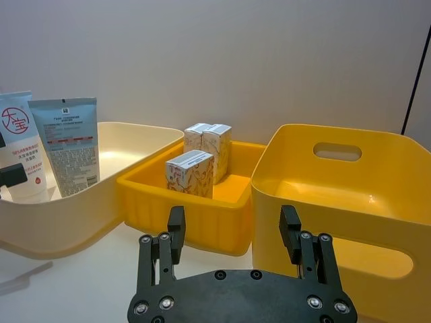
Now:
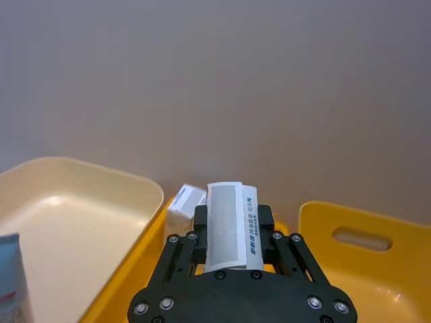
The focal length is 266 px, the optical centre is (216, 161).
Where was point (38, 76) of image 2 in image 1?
[102, 62]
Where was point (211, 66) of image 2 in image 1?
[211, 33]
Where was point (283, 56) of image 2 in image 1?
[255, 17]
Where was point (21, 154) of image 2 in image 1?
hidden
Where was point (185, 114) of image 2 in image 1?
[197, 71]
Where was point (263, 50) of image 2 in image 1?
[242, 16]
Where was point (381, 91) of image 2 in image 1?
[322, 29]
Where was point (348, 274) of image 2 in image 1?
[331, 187]
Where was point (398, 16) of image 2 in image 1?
out of view
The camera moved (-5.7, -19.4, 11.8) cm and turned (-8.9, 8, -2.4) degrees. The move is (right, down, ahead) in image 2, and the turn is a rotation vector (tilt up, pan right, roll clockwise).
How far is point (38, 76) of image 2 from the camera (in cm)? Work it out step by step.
Match in image 1: (102, 62)
Lens distortion: small
Corrected for the turn = (102, 62) rotated by (8.9, -8, 2.4) degrees = (49, -5)
Parallax in y = -5 - 76 = -81 px
Pixels from centre = -5 - 161 = -166 px
Depth = (focal length * move down - pixels from centre * move ahead) / parallax = (266 * (-19.4) - (-166) * 11.8) / (-81) = (-5160.4 - (-1958.8)) / (-81) = -3201.6 / (-81) = 39.5 cm
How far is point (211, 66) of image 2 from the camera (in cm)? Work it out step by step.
Match in image 1: (211, 33)
Lens distortion: small
Corrected for the turn = (211, 33) rotated by (8.9, -8, 2.4) degrees = (178, -25)
Parallax in y = -25 - 66 = -91 px
Pixels from centre = -25 - 161 = -186 px
Depth = (focal length * move down - pixels from centre * move ahead) / parallax = (266 * (-19.4) - (-186) * 11.8) / (-91) = (-5160.4 - (-2194.8)) / (-91) = -2965.6 / (-91) = 32.6 cm
